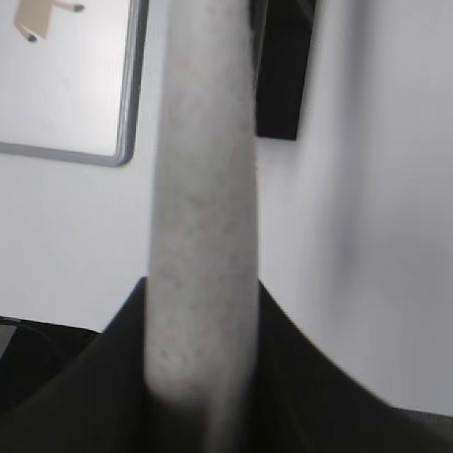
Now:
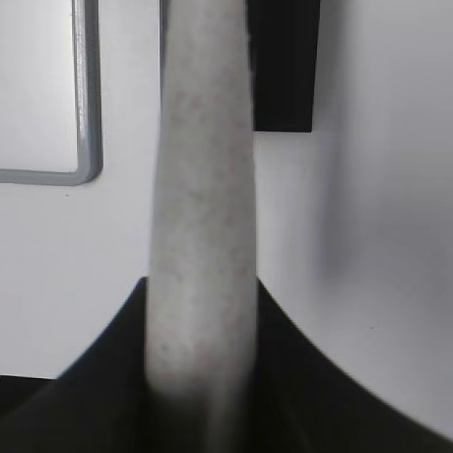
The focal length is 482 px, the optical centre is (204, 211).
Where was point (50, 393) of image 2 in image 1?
on the gripper
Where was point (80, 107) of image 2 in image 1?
[123, 107]
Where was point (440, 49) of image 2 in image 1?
[392, 86]
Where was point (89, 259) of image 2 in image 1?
[115, 227]
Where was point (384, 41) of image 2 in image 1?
[352, 77]
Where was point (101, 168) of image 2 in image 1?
[133, 154]
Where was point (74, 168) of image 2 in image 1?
[112, 153]
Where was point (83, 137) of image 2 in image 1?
[122, 129]
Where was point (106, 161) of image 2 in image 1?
[137, 150]
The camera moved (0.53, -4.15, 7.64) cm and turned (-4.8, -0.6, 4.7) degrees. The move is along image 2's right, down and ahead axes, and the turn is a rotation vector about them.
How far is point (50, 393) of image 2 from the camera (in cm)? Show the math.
Match in image 1: it moves with the camera, so can't triangulate
Depth by eye ≈ 7.2 cm
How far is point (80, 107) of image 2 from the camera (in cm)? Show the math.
Match in image 1: (123, 107)
Lens distortion: small
Corrected for the turn = (123, 107) rotated by (4.8, 0.6, -4.7) degrees = (116, 71)
Parallax in x = 116 - 80 = 36 px
Pixels from centre = 116 - 204 = -88 px
Depth = (focal length · move right - pixels from centre · move ahead) / parallax = (482 · 0.53 - (-88) · 7.64) / 36 = (255.46 - (-672.32)) / 36 = 927.78 / 36 = 25.8 cm
